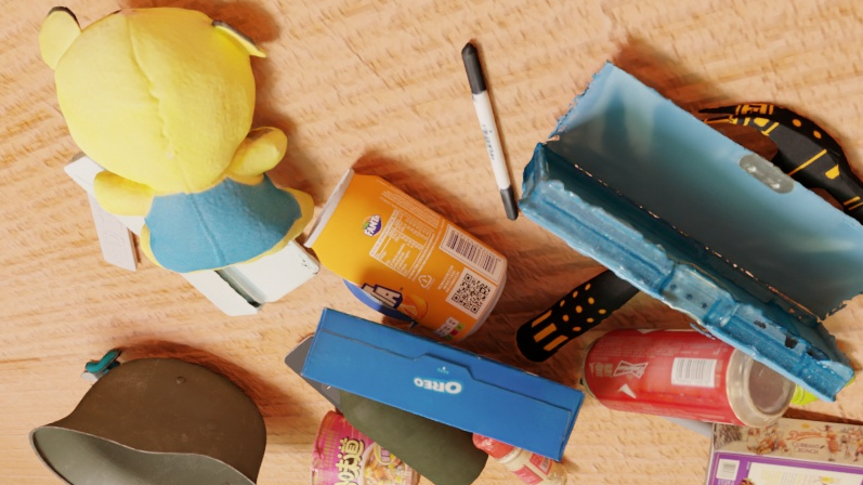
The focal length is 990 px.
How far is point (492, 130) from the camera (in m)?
0.67
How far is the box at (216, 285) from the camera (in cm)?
84.6
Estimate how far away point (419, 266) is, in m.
0.71
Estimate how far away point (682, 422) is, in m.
0.86
